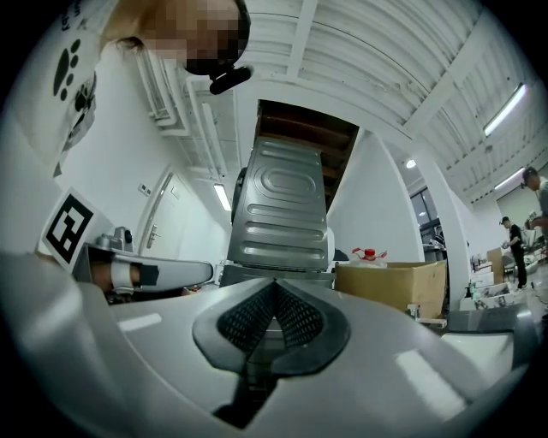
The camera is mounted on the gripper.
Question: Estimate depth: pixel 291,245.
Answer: Its depth is about 58.5 cm.

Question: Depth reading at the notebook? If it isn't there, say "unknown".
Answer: unknown

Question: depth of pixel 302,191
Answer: I'd estimate 69.9 cm.

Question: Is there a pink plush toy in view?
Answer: no

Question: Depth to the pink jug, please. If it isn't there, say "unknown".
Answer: unknown

